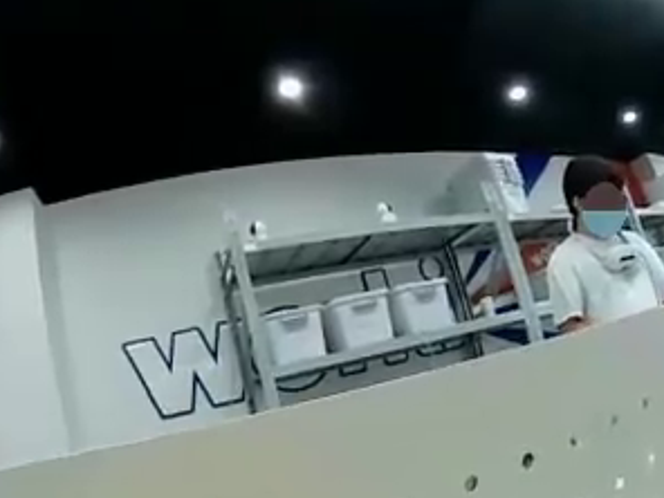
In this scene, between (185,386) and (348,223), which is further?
(348,223)

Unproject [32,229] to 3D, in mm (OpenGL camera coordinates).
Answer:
(-1551, 177, -2161)

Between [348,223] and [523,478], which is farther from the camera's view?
[348,223]

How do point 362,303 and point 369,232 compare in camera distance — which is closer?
point 362,303

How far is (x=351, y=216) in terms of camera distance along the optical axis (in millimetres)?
3052

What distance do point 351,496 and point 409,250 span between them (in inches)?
109.87

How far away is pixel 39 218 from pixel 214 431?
269.7 centimetres

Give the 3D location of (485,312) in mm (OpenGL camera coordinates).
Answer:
(859, -314, -2534)

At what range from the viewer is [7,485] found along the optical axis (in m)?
0.096

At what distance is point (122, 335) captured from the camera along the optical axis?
2361mm

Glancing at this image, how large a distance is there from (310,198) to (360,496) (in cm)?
292.8

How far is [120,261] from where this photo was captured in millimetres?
2515

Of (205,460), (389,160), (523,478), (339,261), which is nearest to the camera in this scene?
(205,460)

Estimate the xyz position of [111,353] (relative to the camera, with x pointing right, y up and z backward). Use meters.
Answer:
(-1.184, -0.533, -2.307)

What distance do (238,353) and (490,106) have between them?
2.776 meters

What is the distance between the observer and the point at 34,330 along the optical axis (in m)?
1.977

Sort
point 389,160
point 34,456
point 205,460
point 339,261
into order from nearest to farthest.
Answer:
point 205,460, point 34,456, point 339,261, point 389,160

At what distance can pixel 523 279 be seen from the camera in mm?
2465

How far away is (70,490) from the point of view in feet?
0.331

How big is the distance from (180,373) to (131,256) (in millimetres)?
738

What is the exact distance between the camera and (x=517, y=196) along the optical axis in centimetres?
287.6

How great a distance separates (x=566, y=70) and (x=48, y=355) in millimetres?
4143

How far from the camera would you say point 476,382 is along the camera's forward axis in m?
0.146
